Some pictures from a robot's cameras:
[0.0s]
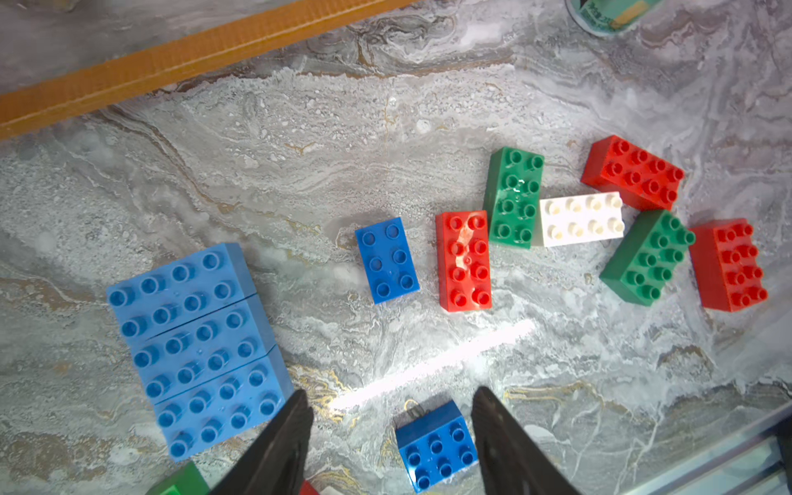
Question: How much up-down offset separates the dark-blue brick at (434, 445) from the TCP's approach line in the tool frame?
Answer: 10.8 cm down.

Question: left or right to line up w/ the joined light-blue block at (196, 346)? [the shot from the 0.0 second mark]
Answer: Left.

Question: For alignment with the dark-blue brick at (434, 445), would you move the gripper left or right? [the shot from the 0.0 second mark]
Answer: Right.

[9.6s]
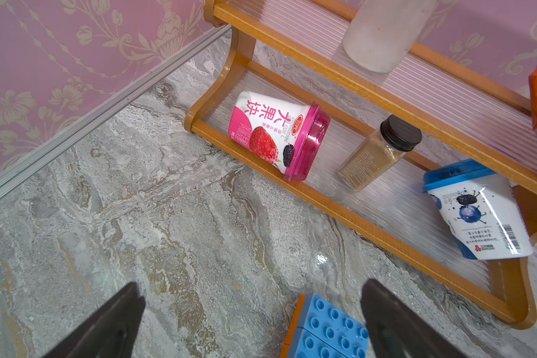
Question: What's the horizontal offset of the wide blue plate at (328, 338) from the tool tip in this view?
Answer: 7.0 cm to the right.

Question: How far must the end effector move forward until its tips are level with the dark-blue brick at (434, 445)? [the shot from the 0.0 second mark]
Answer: 4.6 cm.

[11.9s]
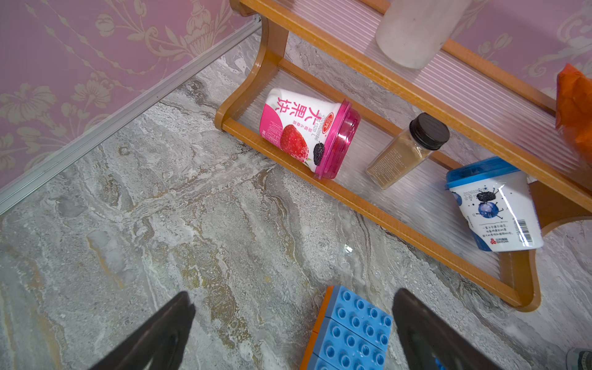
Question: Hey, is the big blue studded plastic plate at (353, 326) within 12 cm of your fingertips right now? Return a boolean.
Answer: False

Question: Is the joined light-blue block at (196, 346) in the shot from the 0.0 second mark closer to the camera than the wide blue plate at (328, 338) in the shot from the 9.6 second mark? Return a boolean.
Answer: True

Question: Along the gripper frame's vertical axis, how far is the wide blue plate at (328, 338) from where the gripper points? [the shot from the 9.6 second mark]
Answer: 14.2 cm down.

